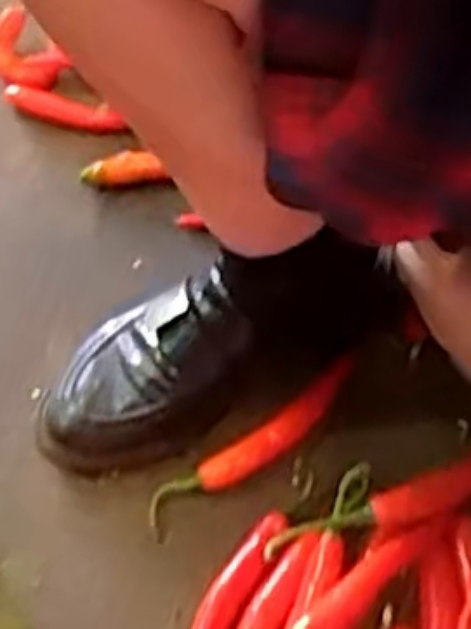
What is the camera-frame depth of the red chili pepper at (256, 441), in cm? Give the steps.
Edge pixels: (148, 516), (351, 371)
True size across the line of sight ≈ 15.2 cm
Apparent size = √((351 - 148)² + (516 - 371)²) = 249 px
Focal length ≈ 1090 px
Distance = focal length · true size / apparent size = 1090 · 15.2 / 249 = 66.5 cm
